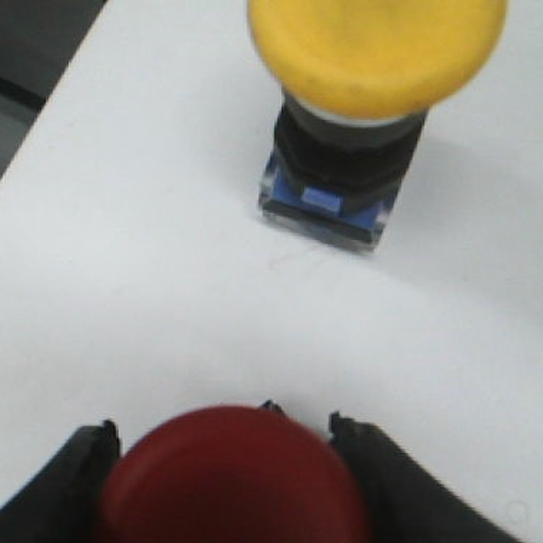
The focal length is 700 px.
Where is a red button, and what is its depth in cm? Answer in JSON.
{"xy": [235, 536], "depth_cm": 9.3}
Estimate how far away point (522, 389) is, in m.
0.16
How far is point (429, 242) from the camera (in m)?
0.17
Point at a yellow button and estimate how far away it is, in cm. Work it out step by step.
Pixel: (357, 57)
Opposite edges: (263, 59), (486, 59)
Size in pixels = 486 - 263 = 223 px
Real size ≈ 3.2 cm
Distance = focal length · real size / size in pixels = 700 · 3.2 / 223 = 10.0 cm
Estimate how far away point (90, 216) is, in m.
0.18
